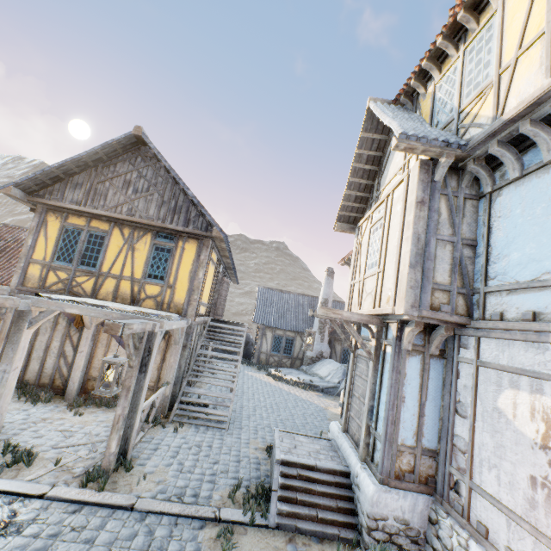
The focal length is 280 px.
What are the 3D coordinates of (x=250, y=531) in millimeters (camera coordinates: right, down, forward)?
(-423, 4267, 4590)

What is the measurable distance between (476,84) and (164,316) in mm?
8793

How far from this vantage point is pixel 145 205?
31.2 feet

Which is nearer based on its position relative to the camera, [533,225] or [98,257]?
[533,225]

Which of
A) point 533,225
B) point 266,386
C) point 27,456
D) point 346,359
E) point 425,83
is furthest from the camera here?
point 346,359

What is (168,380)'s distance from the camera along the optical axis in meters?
8.63

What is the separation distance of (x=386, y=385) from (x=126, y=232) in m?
9.20

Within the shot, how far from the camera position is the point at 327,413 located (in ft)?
39.0

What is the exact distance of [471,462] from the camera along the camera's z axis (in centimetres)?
423

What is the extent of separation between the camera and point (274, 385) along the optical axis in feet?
50.2

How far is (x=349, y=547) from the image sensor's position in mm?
4648

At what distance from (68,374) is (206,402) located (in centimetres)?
445

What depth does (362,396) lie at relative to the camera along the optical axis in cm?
637

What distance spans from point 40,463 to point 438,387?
7.74 metres

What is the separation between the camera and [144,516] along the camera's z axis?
14.8ft

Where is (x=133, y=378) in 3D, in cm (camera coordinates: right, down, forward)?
(-286, 207, 555)

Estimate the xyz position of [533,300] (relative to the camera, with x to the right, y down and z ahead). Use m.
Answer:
(3.56, 0.35, 3.80)

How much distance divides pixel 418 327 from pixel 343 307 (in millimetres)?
18582

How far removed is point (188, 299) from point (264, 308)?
1232 centimetres

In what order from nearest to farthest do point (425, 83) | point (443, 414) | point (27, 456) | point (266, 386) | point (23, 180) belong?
point (443, 414), point (27, 456), point (425, 83), point (23, 180), point (266, 386)

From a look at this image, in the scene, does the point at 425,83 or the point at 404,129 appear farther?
the point at 425,83

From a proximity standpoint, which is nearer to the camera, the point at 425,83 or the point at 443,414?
the point at 443,414

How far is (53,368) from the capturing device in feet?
28.7
